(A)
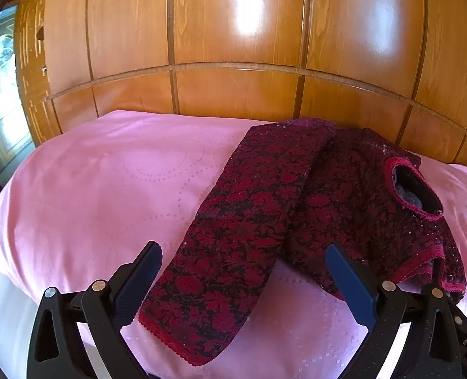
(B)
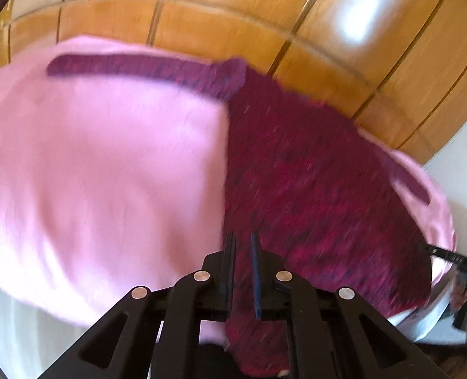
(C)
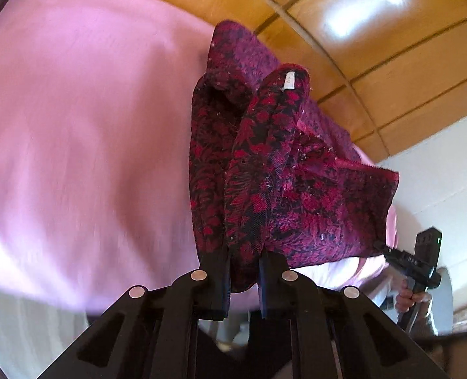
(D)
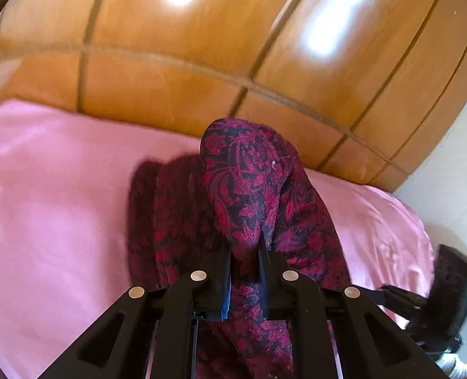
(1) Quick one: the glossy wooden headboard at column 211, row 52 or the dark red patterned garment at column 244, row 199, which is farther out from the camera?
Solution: That would be the glossy wooden headboard.
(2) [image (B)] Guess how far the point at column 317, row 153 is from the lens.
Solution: The point at column 317, row 153 sits about 11.7 inches away.
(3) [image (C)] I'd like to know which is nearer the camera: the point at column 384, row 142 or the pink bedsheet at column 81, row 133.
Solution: It's the pink bedsheet at column 81, row 133.
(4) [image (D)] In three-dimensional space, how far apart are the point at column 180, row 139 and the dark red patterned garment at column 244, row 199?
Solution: About 13.2 inches apart.
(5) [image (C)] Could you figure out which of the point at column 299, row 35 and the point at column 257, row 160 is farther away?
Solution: The farther one is the point at column 299, row 35.
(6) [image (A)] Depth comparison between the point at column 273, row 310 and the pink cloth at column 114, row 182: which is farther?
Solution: the pink cloth at column 114, row 182
